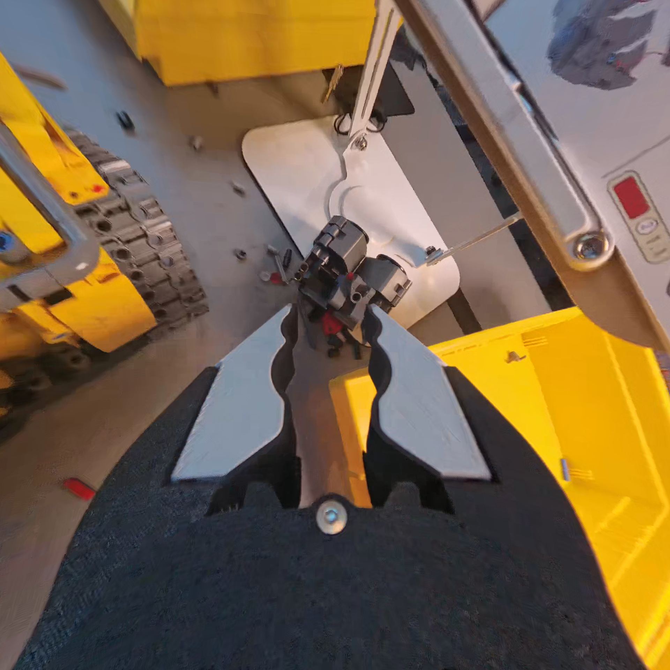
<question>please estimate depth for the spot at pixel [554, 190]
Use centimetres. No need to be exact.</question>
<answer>About 11 cm</answer>
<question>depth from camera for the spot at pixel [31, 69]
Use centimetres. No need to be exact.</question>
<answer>About 19 cm</answer>
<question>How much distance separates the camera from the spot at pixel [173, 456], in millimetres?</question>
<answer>About 66 mm</answer>
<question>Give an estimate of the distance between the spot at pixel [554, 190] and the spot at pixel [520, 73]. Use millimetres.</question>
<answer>About 48 mm</answer>
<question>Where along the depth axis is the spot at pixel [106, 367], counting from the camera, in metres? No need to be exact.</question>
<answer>About 0.17 m</answer>
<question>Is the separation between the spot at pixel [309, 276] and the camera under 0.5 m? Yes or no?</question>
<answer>Yes</answer>
